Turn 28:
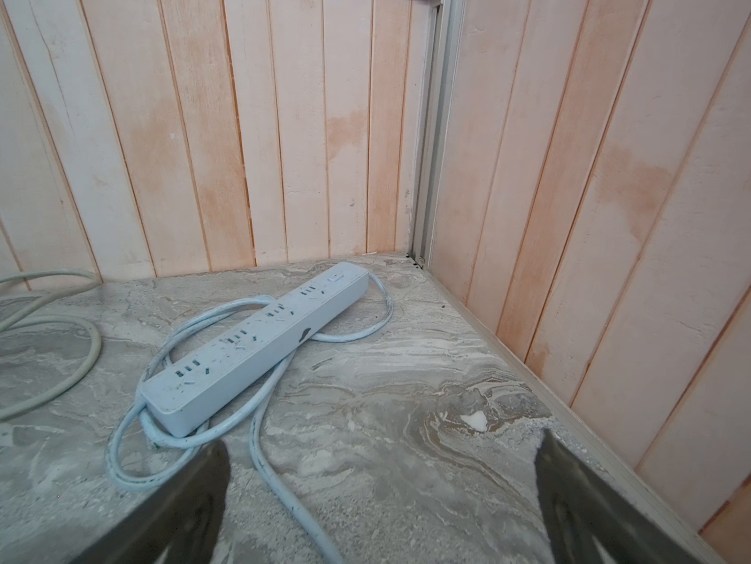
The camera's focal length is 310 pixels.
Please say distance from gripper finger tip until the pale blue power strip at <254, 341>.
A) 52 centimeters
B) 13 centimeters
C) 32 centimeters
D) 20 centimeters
D

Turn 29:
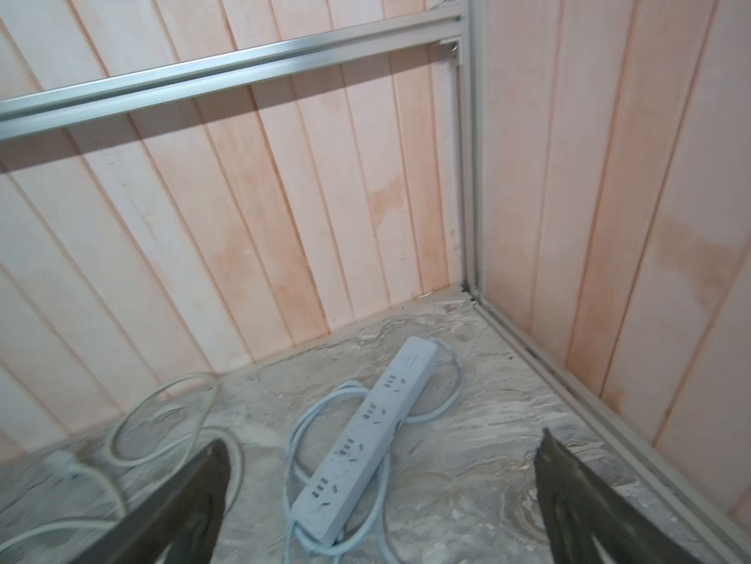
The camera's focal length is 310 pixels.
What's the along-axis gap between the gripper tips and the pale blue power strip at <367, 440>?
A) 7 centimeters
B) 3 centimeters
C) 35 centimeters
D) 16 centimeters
D

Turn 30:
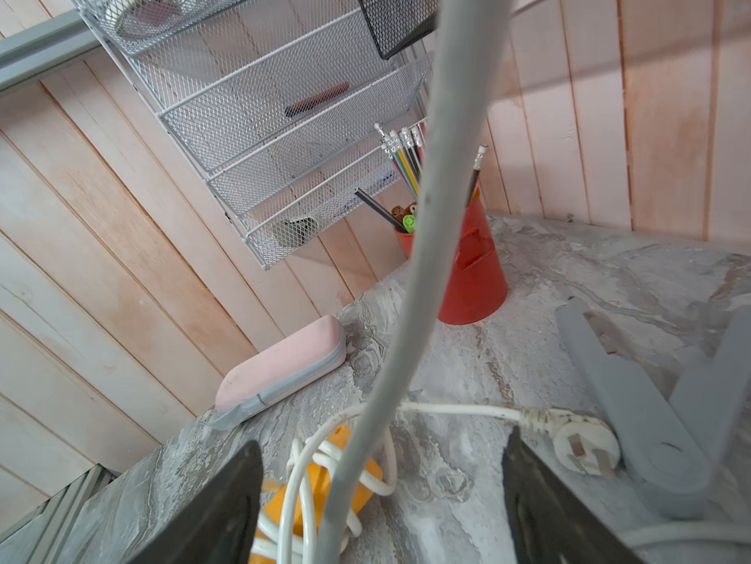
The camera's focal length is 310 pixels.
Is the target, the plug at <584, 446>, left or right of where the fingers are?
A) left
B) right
B

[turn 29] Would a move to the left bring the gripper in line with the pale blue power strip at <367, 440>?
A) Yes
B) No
A

